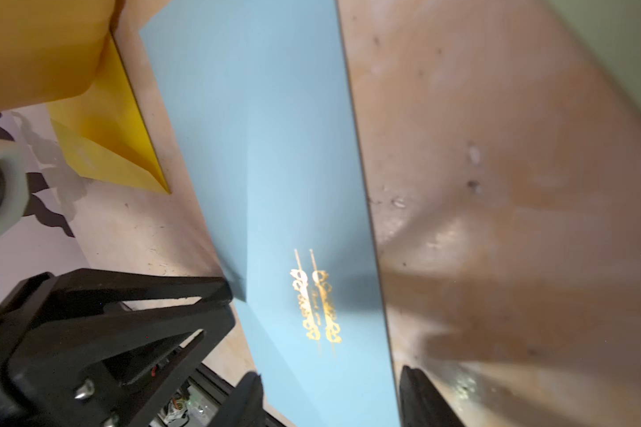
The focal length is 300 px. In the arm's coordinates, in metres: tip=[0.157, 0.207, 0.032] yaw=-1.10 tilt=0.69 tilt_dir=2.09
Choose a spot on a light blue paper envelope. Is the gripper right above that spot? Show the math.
Light blue paper envelope: pixel (243, 43)
Going straight down, the gripper lands at: (375, 337)
Offset right in the picture ~ -0.057 m
Offset up in the picture ~ 0.091 m
Picture right, in the arm's axes = (cos(yaw), sin(yaw)) = (cos(-1.10), sin(-1.10)) = (0.454, -0.891)
Picture up, in the arm's axes = (-sin(yaw), cos(yaw)) = (0.891, 0.454)
Move = offset right * picture right + offset up * picture up = -0.057 * (0.454, -0.891) + 0.091 * (0.891, 0.454) = (0.055, 0.092) m
Target = tip + move = (0.157, 0.207) + (0.055, 0.092) = (0.212, 0.299) m
Length of the move = sqrt(0.055**2 + 0.092**2) = 0.107 m
Lined up (within 0.02 m)? 0.107 >= 0.02, so no
